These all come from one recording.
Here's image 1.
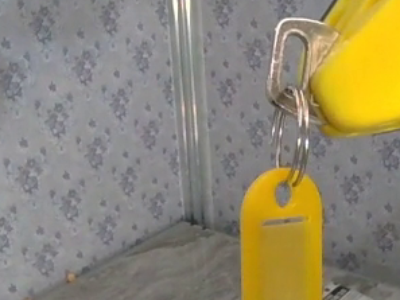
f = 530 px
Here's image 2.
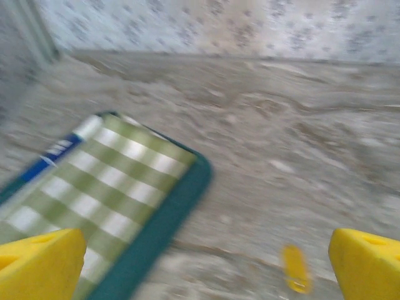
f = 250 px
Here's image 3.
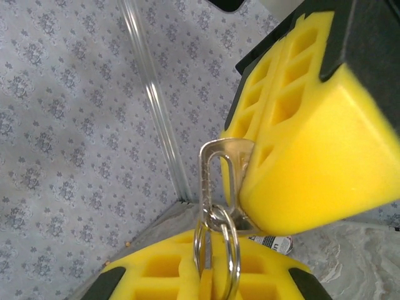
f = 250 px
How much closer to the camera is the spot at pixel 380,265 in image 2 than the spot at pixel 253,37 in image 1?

77.0cm

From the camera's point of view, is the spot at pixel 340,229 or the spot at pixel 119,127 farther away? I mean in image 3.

the spot at pixel 119,127

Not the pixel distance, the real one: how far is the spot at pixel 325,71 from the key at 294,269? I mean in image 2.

39.0cm

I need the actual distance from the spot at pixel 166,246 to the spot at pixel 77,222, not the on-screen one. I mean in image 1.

14.8cm

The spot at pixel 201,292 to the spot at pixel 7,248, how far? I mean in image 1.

27.0cm

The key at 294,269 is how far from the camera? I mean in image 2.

26.4cm

